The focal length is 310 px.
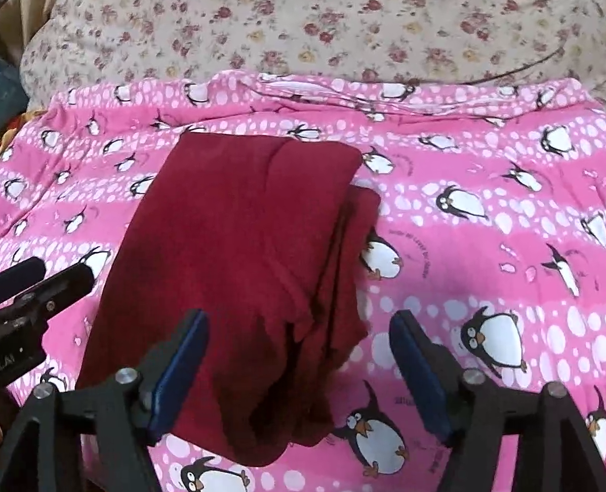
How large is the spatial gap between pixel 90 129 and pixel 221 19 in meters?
0.37

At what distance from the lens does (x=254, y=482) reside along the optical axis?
0.16m

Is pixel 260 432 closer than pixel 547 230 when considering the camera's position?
Yes

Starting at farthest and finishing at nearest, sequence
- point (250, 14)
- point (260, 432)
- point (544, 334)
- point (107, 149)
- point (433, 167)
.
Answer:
point (107, 149) > point (250, 14) > point (433, 167) > point (544, 334) > point (260, 432)

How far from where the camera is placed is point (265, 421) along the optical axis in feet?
0.43

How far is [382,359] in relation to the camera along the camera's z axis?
0.19 meters

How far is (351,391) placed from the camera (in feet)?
0.61

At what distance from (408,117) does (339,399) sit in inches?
15.17

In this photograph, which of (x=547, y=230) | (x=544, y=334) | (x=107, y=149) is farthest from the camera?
(x=107, y=149)

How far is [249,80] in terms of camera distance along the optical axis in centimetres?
43.1

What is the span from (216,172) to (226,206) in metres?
0.04

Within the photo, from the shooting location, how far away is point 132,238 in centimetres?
23.1

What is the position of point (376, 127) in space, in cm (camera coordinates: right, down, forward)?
(10.5, -16.6, 40.5)

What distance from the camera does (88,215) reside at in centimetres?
34.7

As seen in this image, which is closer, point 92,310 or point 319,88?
point 92,310

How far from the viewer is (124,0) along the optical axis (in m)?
0.42

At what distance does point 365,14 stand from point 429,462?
1.849ft

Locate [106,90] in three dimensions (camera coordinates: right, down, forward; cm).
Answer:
(-41.2, -32.0, 49.3)

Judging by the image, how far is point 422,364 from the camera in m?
0.08

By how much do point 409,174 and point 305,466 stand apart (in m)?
0.29

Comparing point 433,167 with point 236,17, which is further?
point 236,17

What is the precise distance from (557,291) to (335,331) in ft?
0.61

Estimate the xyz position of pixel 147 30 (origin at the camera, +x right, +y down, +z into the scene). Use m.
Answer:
(-0.318, -0.439, 0.462)
